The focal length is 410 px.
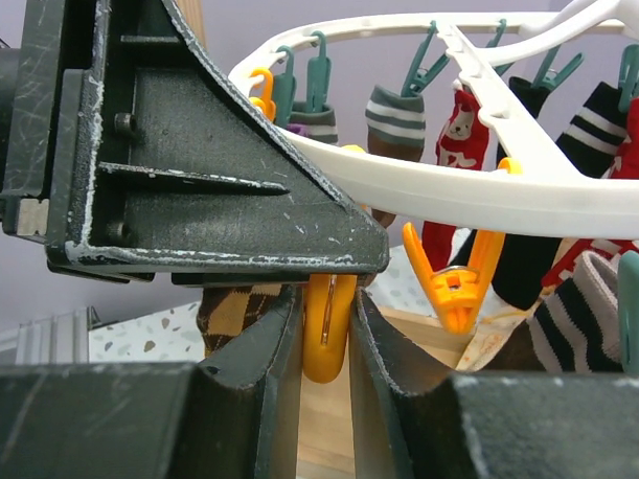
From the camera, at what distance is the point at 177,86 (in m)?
0.121

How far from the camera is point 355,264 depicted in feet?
0.384

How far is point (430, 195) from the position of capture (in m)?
0.111

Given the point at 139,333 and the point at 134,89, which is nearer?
the point at 134,89

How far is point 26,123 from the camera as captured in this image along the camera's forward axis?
106 millimetres

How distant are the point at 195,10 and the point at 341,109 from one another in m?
0.349

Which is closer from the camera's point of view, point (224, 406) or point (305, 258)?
point (224, 406)

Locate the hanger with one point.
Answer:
(487,194)

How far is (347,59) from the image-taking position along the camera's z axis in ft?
1.878

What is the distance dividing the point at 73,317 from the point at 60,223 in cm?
62.7

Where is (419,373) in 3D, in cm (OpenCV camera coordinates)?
(1.8, 2.4, 7.2)

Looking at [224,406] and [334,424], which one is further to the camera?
[334,424]

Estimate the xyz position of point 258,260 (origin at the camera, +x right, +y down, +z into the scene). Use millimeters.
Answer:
(-16, 6, 111)

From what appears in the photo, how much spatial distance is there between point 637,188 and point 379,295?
603 mm

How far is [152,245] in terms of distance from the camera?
0.110 m

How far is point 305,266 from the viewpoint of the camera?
0.373ft

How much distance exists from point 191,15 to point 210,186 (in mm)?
230

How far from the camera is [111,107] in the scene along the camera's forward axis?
10.8cm
